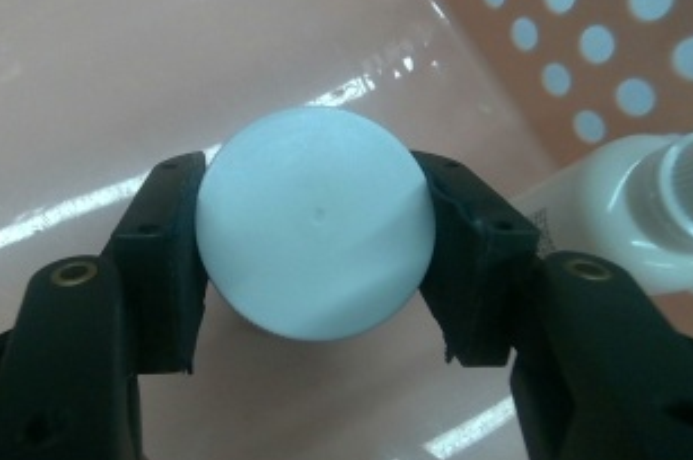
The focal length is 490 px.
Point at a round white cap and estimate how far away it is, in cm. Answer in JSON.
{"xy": [314, 206], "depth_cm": 7.6}
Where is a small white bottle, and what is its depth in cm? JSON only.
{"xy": [651, 206], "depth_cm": 8.1}
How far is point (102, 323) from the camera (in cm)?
6.4
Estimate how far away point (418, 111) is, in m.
0.15
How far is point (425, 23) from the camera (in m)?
0.15
